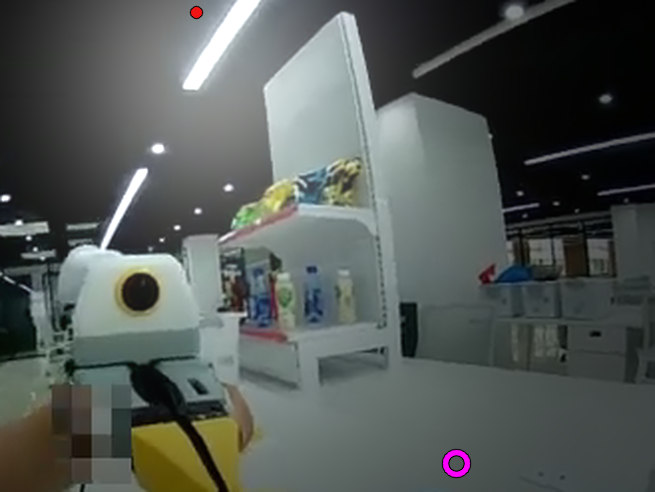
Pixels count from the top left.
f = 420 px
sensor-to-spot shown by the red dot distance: 2.35 metres.
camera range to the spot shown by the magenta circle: 0.58 metres.
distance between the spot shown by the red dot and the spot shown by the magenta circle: 2.78 metres.
